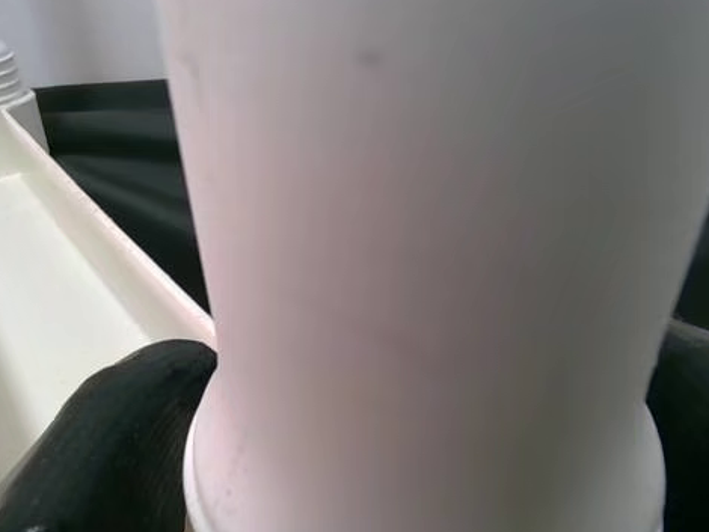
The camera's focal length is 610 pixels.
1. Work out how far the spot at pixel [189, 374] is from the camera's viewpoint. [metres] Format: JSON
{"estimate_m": 0.077}
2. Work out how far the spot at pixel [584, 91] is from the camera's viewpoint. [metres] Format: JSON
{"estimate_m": 0.043}
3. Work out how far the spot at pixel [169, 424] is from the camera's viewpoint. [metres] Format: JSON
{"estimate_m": 0.070}
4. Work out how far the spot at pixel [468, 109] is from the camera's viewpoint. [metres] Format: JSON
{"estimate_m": 0.042}
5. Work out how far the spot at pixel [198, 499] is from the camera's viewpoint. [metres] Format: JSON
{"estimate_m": 0.064}
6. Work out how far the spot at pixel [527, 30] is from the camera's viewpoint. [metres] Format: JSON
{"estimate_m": 0.041}
